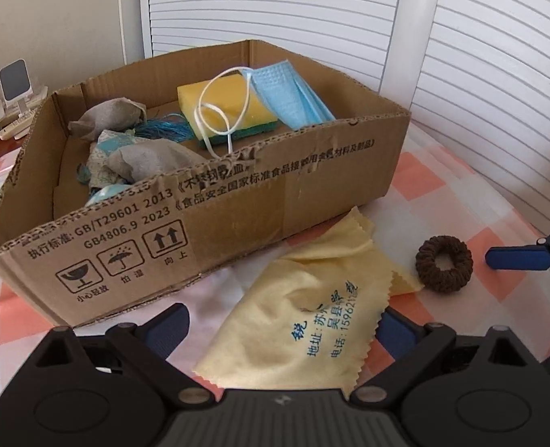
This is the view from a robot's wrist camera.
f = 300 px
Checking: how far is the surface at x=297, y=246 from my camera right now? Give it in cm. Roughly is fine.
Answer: Approximately 19 cm.
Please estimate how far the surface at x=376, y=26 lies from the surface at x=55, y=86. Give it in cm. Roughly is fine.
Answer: Approximately 82 cm.
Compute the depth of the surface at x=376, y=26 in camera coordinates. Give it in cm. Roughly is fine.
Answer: Approximately 36 cm.
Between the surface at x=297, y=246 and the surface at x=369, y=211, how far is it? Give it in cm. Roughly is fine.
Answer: Approximately 7 cm.
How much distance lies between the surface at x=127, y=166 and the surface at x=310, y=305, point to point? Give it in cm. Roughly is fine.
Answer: Approximately 14 cm.
